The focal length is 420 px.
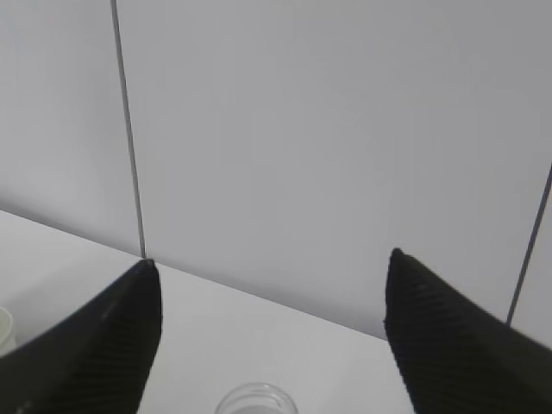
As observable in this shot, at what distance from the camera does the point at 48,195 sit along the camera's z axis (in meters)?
0.613

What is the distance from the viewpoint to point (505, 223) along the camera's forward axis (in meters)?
0.338

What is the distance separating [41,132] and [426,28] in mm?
492

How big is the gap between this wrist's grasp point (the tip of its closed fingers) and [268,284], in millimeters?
369

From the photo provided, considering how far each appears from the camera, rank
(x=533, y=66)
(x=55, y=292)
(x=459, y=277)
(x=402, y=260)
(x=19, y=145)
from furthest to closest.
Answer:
(x=19, y=145), (x=55, y=292), (x=459, y=277), (x=533, y=66), (x=402, y=260)

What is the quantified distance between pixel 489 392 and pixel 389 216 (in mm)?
320

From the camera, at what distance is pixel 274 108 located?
1.289 ft

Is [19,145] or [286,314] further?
[19,145]

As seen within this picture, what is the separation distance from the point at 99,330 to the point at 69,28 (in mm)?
484

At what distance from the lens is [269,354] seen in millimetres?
392

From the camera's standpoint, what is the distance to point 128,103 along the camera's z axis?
1.556ft

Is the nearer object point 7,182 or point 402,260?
point 402,260

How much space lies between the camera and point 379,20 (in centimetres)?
32.5

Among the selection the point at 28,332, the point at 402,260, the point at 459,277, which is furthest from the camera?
the point at 28,332

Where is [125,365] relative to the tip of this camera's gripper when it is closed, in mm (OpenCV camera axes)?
(-32, 13, -27)

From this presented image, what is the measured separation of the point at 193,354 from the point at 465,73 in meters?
0.330

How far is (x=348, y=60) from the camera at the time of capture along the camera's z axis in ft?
1.136

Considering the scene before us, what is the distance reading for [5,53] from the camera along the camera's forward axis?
538 mm

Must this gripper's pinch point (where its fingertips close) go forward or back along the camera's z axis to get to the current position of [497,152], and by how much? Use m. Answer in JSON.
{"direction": "forward", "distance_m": 0.200}

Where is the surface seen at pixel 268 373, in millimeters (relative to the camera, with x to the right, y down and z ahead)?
(-8, 159, 372)

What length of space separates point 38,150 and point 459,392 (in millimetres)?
625

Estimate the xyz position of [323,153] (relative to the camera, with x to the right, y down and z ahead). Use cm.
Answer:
(4.2, -3.5, 38.7)

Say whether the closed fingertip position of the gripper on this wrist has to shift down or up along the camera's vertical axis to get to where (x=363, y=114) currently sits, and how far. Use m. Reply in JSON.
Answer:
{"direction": "up", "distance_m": 0.090}

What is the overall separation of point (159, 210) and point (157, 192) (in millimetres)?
23

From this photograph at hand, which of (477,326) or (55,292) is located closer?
(477,326)

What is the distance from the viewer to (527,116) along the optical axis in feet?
0.993

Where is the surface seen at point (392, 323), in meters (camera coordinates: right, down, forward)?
(0.031, 0.036, 0.115)
